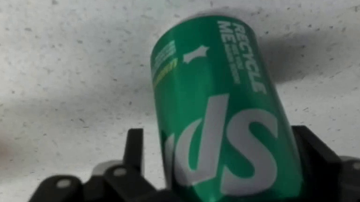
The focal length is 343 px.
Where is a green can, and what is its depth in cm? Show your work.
Pixel: (215, 67)
Endpoints: (158, 128), (284, 110)
Size in the image = √((284 − 158)² + (128 − 110)²) = 127 px
True size ≈ 5.3 cm
Depth = focal length × true size ÷ size in the image = 343 × 5.3 ÷ 127 = 14.3 cm
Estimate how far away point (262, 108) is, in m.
0.136
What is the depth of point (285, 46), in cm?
19.4
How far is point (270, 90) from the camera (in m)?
0.146
